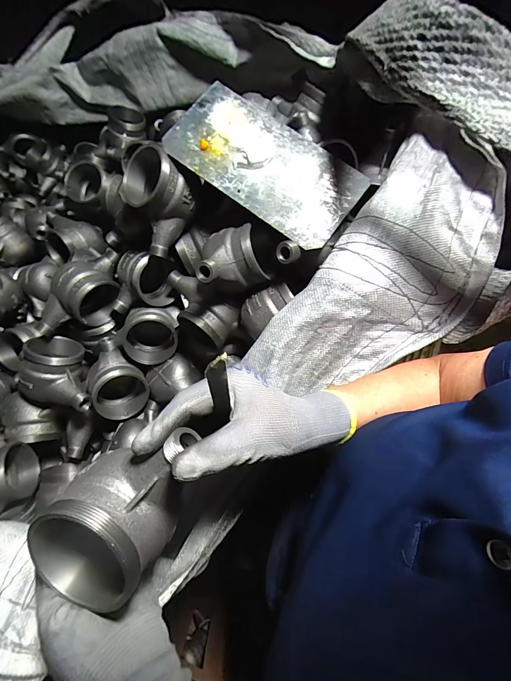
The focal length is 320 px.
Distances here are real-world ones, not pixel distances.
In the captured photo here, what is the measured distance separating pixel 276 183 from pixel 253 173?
1.21 inches

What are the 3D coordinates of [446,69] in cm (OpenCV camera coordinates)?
(14.3, -20.3, 24.2)

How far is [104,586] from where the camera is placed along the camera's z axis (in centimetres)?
22.4

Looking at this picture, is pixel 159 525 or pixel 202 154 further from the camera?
pixel 202 154

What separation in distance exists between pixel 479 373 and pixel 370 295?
125 millimetres

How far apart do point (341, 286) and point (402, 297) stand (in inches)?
2.71

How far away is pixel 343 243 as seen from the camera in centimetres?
36.9

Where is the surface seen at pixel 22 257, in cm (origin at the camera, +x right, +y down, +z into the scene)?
(-47.7, -17.0, 66.1)

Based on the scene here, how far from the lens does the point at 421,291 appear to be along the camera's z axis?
34.9cm

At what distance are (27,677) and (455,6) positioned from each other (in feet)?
1.896

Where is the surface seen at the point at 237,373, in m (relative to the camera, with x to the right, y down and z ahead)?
(-0.013, 0.024, 0.240)

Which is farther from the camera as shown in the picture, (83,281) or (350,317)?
(83,281)

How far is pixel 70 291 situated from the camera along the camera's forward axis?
0.475 meters

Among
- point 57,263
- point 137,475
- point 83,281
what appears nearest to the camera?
point 137,475

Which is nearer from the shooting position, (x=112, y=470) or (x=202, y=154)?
(x=112, y=470)

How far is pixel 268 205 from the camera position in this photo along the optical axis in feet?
1.294

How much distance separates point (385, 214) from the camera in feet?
1.171

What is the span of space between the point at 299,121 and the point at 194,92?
0.368m

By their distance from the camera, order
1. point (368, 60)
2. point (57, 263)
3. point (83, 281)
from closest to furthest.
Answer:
point (368, 60)
point (83, 281)
point (57, 263)

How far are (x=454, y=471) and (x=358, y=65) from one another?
0.373 metres

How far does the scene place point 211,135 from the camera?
16.04 inches

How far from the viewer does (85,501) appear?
206 millimetres

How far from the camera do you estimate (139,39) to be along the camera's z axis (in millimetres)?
598
